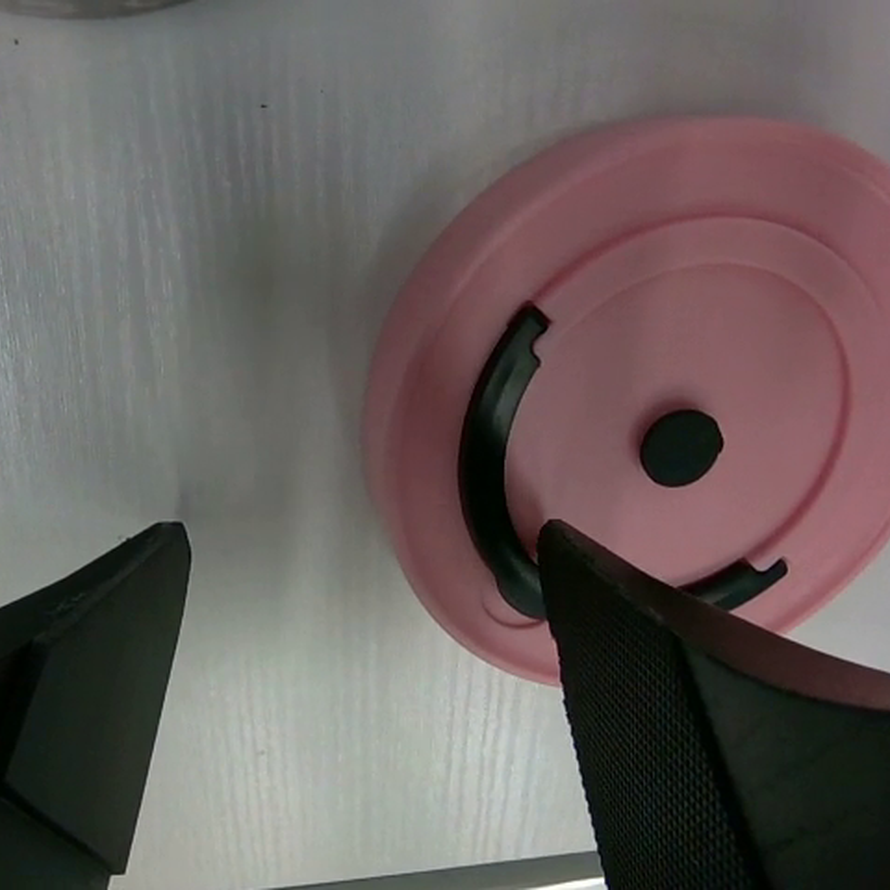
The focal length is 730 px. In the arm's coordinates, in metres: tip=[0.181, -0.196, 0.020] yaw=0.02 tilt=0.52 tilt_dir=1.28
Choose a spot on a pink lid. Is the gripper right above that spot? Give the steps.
Pink lid: at (733, 269)
Where the gripper would land: (348, 514)
Gap right in the picture ≈ 0.070 m
Gap up in the picture ≈ 0.053 m
Picture right, in the arm's axes = (cos(yaw), sin(yaw)) = (cos(0.02), sin(0.02)) = (1.000, 0.020)
Picture up, in the arm's axes = (-sin(yaw), cos(yaw)) = (-0.020, 1.000)
Move = gap right × picture right + gap up × picture up = 0.070 × (1.000, 0.020) + 0.053 × (-0.020, 1.000) = (0.069, 0.054) m
Target = tip + move = (0.181, -0.196) + (0.069, 0.054) = (0.250, -0.142) m
Distance to move = √(0.069² + 0.054²) = 0.088 m
Lined up (within 0.02 m)? 0.088 ≥ 0.02, so no
